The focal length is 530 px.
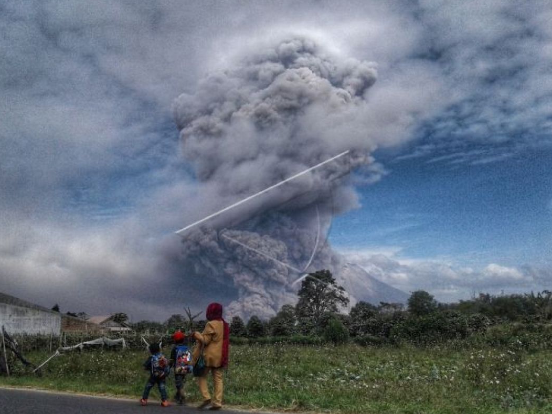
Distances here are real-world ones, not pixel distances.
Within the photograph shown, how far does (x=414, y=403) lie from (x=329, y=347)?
2076cm

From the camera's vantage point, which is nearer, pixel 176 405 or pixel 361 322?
pixel 176 405

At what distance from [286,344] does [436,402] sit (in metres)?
25.6

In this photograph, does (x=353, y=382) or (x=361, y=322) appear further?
(x=361, y=322)

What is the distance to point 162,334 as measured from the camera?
35.1m

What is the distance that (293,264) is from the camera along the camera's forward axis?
42.4 meters

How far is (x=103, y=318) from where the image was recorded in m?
72.2

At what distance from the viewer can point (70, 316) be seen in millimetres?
45346

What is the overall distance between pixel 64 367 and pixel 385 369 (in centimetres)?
1051

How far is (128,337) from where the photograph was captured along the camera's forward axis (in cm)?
3335

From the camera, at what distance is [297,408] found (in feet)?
31.4

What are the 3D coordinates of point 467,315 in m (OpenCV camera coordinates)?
(16.65, 9.47, 46.98)

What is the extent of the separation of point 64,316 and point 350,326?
23875mm

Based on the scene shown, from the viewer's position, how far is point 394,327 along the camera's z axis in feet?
128

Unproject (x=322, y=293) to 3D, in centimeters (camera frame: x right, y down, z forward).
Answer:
(601, 1119, 6952)

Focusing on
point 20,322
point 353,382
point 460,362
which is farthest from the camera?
point 20,322

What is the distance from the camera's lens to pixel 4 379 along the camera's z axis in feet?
50.5

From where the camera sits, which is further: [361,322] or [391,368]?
[361,322]

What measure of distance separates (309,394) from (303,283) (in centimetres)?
5874

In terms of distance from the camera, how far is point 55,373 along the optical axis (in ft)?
52.9

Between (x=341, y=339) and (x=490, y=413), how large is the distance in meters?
28.7

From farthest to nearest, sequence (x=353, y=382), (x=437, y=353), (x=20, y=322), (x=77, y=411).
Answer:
(x=20, y=322), (x=437, y=353), (x=353, y=382), (x=77, y=411)

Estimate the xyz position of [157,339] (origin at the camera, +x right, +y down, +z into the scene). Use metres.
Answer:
(-7.49, 8.41, 33.61)
